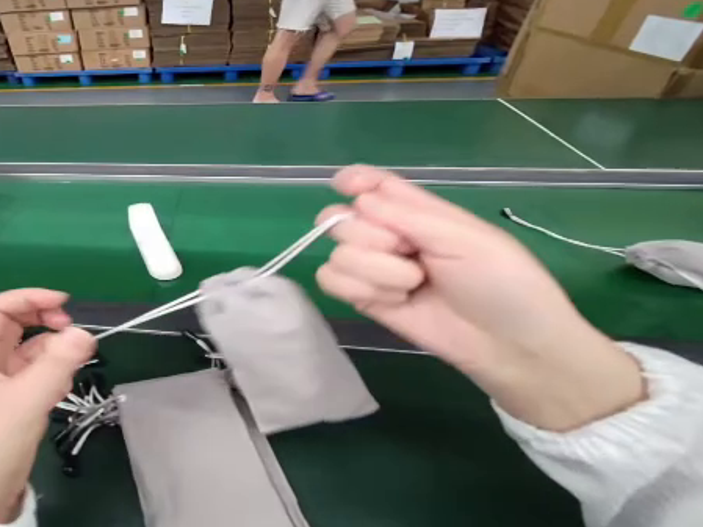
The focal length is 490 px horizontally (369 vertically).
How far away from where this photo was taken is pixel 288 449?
0.387 metres

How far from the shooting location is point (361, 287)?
0.253 m

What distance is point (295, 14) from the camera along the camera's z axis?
2243 mm

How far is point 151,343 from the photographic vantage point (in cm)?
41.9

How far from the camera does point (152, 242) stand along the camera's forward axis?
21.43 inches

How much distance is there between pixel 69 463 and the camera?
327 mm

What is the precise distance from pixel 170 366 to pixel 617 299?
478 millimetres

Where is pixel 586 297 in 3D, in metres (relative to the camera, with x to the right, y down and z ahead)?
(0.226, 0.040, 0.685)

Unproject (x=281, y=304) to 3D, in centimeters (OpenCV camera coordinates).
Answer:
(-3.4, 2.8, 26.1)

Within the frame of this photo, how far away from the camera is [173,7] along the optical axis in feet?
8.766

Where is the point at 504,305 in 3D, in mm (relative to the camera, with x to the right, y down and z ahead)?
(55, 21, 247)

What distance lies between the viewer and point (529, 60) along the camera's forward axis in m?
1.429

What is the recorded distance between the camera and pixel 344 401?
1.131 feet
